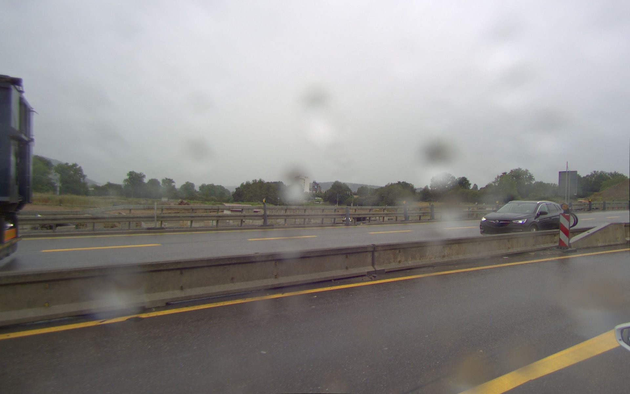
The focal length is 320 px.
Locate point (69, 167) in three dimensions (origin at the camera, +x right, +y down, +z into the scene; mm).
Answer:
(-5330, -657, 6947)

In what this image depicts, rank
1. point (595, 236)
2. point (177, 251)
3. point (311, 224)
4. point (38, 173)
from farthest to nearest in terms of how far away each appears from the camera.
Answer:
point (311, 224)
point (595, 236)
point (177, 251)
point (38, 173)

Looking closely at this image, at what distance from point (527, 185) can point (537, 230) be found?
149 cm

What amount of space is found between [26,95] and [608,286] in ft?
50.3

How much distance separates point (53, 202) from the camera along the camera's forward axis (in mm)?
7359

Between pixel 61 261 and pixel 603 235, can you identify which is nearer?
pixel 61 261

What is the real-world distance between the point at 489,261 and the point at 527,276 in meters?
4.21

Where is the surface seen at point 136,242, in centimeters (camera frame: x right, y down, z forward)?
(-565, 130, 1008)

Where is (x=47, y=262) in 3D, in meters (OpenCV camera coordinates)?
(-5.71, 1.27, 6.83)

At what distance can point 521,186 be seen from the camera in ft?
36.1

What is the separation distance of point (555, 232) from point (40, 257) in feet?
45.9

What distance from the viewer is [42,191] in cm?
663

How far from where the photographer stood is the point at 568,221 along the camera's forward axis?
10.4 metres

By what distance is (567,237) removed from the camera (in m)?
10.3

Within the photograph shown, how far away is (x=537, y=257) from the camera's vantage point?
28.2 feet

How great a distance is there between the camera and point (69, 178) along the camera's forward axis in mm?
7041

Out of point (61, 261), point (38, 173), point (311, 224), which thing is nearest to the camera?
point (38, 173)

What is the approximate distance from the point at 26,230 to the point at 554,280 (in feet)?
46.5

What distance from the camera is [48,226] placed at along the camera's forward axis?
7.95 metres

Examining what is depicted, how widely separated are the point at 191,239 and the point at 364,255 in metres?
6.91

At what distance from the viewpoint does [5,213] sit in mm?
6445

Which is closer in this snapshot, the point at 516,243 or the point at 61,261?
the point at 61,261

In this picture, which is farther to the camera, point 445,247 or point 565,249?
point 565,249
